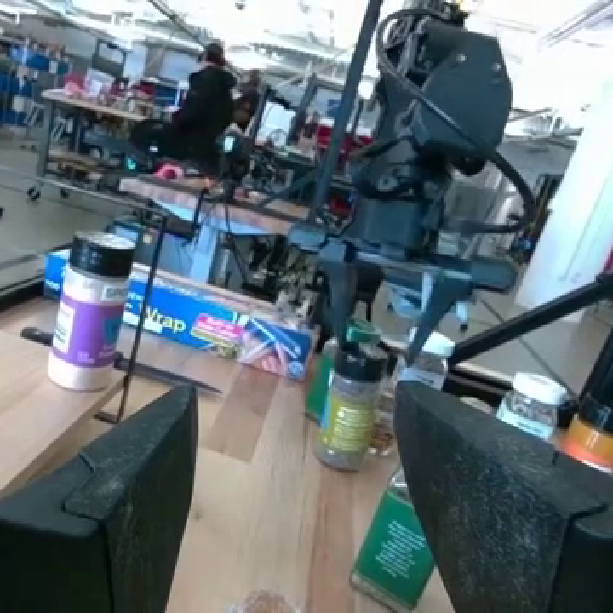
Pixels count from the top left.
To fit around the purple label at (87, 322), the fingers should spread 0.044 m.
Out of the purple label at (87, 322) and the spice jar at (530, 406), the one further from the camera is the spice jar.
